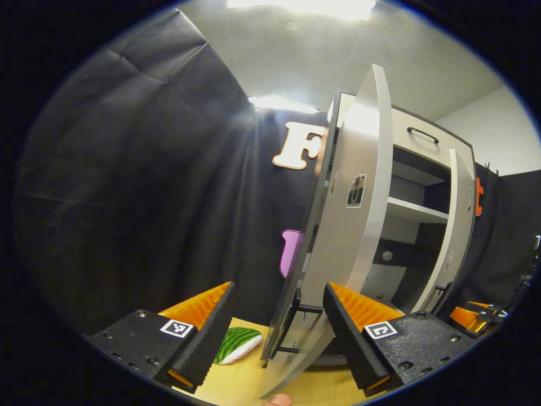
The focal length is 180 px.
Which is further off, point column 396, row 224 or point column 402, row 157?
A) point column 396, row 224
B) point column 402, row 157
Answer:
A
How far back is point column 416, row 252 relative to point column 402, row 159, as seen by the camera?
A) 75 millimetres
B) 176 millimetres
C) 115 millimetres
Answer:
C
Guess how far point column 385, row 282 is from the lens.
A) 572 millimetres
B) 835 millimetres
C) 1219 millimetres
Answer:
A
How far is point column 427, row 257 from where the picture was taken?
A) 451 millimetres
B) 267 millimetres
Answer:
A
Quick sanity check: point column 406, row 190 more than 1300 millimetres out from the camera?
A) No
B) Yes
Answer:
A
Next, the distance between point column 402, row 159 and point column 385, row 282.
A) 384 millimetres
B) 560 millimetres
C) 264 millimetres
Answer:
B
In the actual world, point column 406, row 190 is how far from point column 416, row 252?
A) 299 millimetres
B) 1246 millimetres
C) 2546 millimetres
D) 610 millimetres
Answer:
A
